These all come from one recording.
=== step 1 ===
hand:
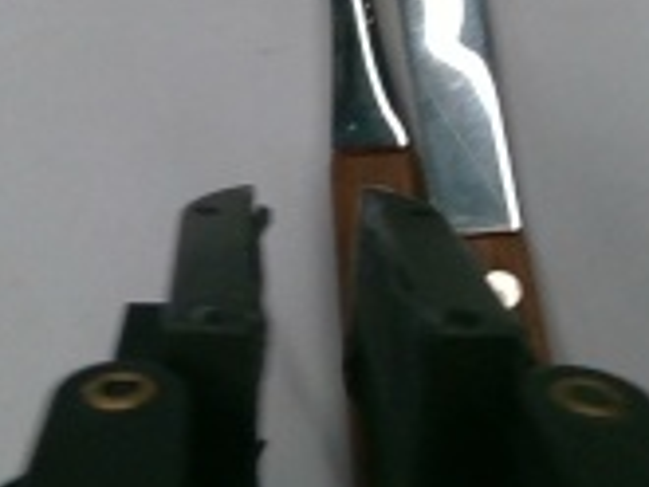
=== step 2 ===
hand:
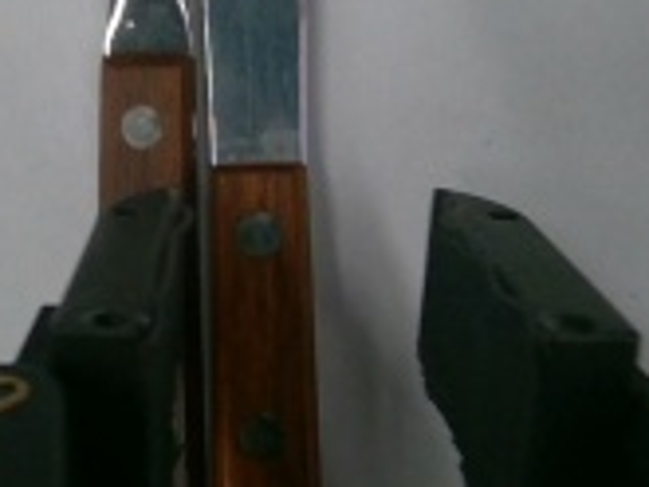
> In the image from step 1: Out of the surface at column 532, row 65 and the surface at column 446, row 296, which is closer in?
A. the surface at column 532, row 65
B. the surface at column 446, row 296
B
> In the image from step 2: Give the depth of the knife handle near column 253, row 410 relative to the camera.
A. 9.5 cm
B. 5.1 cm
A
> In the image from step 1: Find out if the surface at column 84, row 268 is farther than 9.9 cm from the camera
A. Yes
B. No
A
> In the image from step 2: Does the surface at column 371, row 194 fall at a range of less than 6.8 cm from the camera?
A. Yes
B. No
B
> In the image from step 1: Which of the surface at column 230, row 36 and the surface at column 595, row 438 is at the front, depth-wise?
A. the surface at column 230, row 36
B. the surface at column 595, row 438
B
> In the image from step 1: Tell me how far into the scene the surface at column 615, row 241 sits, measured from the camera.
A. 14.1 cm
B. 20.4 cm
A
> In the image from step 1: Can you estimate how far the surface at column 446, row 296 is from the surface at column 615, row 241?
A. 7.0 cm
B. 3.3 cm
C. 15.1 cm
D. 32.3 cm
A
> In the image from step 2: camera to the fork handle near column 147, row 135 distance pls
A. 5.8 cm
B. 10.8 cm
B
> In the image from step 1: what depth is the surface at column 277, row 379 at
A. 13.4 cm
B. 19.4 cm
A
